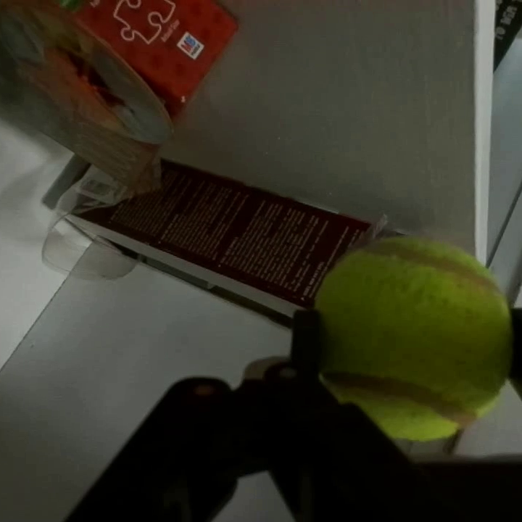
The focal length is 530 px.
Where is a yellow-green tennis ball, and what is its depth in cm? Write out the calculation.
Pixel: (409, 299)
Edges: (407, 237), (422, 440)
Span in the image = √((422 - 407)² + (440 - 237)²) = 204 px
Actual span ≈ 5.9 cm
Distance from the camera = focal length × actual span / span in the image = 530 × 5.9 / 204 = 15.3 cm
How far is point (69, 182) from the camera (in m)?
0.510
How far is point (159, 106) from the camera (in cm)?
25.8
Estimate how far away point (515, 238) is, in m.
0.438
